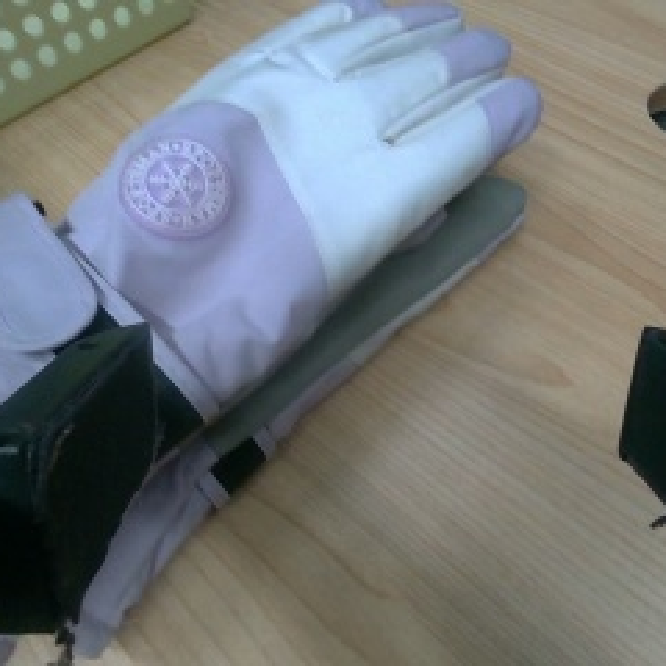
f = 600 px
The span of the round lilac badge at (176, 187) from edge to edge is 1 in.
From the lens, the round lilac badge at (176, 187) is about 6 in away.
